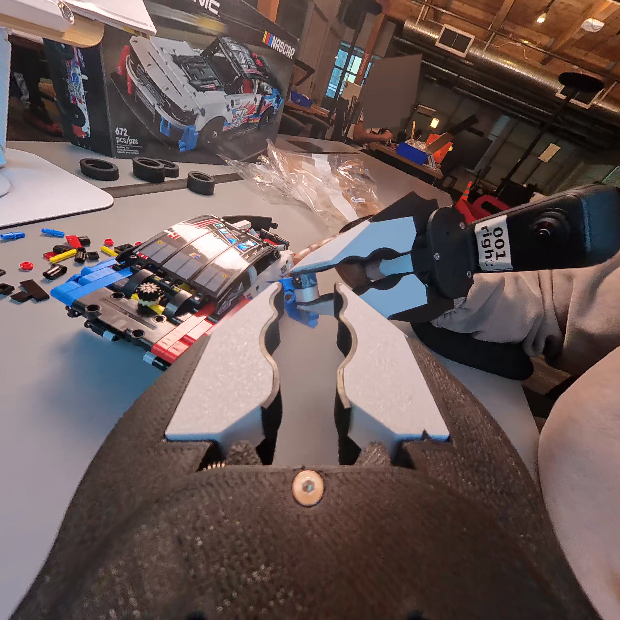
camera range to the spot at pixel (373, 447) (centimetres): 6.0
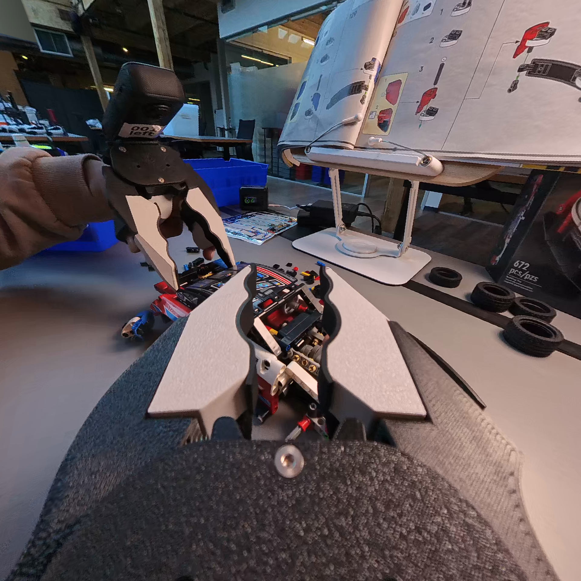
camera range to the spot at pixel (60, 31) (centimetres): 493.6
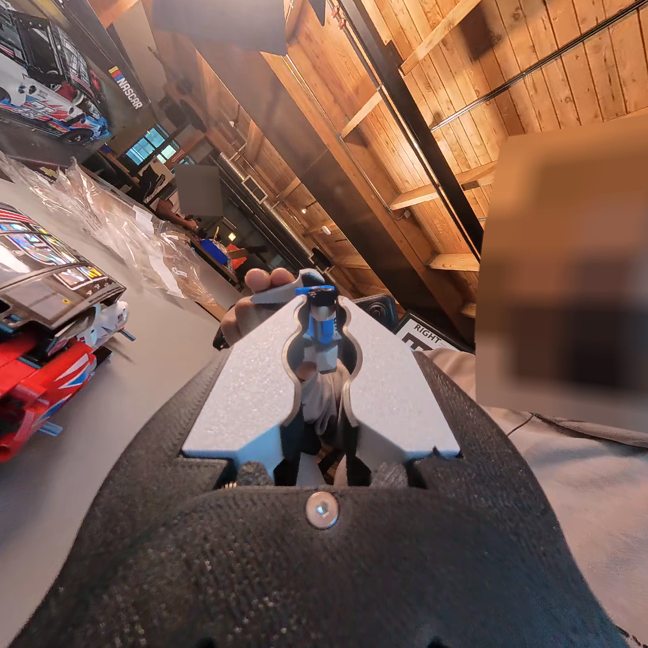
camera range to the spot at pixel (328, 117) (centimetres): 364.7
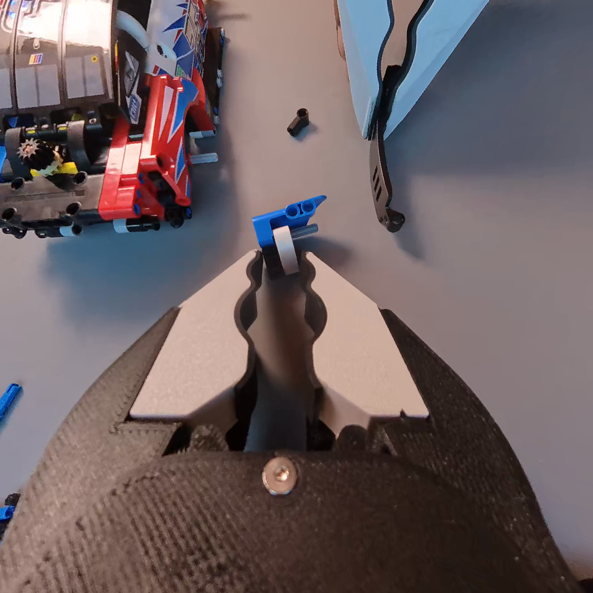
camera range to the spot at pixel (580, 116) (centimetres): 16.3
